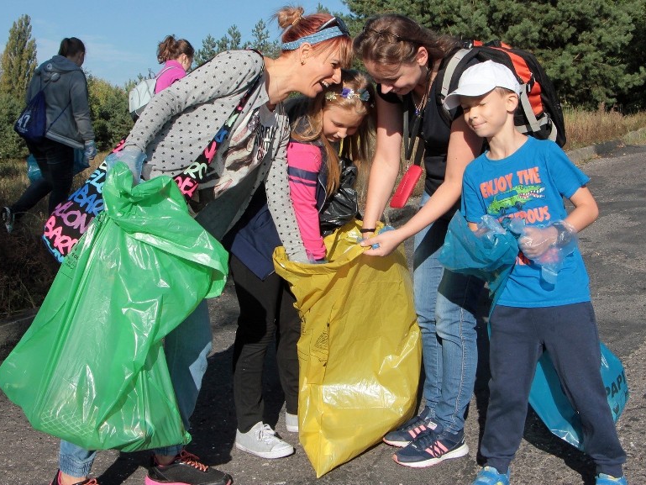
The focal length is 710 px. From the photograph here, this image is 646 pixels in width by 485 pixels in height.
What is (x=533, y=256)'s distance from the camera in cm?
258

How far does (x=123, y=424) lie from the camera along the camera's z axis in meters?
2.42

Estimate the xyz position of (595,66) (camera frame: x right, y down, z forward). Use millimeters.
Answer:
(7126, -4596, 18597)

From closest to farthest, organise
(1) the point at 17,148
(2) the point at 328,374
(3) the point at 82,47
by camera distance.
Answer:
(2) the point at 328,374
(3) the point at 82,47
(1) the point at 17,148

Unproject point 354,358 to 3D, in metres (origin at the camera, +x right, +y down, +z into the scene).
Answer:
(0.14, 0.52, 3.20)

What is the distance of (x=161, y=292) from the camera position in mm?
2489

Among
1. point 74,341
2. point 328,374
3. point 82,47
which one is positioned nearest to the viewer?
point 74,341

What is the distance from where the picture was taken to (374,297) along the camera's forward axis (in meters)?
3.19

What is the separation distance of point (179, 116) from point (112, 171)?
397 millimetres

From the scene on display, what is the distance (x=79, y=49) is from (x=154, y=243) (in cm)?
539

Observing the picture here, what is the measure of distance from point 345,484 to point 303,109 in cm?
163

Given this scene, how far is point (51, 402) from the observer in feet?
7.79

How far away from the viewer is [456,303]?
3.10 metres

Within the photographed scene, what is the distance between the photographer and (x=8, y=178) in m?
9.44

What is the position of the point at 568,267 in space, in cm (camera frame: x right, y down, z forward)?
(92, 9, 266)

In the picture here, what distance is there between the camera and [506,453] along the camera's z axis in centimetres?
279

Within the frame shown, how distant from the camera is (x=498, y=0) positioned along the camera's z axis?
17.5 meters

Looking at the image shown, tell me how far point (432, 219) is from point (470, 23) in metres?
15.7

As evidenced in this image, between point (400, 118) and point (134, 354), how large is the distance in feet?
5.50

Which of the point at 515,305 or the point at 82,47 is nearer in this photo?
the point at 515,305

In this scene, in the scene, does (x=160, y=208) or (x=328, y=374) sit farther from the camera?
(x=328, y=374)

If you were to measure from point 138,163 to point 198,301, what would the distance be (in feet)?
1.75

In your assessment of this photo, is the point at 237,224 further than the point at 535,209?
Yes
